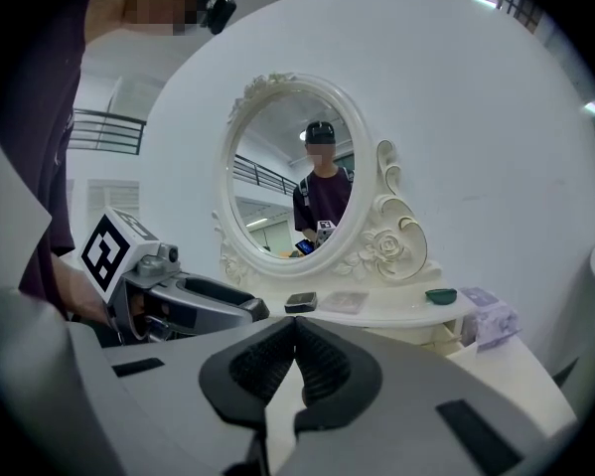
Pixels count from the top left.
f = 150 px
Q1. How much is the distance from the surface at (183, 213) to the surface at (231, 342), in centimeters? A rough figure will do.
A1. roughly 91 centimeters

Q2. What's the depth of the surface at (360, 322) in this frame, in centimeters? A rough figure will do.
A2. roughly 22 centimeters

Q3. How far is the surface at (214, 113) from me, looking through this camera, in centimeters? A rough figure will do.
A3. roughly 55 centimeters

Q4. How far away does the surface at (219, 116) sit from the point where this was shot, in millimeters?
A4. roughly 530 millimeters

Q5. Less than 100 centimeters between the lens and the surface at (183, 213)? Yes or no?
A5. yes

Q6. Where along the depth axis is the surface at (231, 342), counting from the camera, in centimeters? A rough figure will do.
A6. roughly 6 centimeters

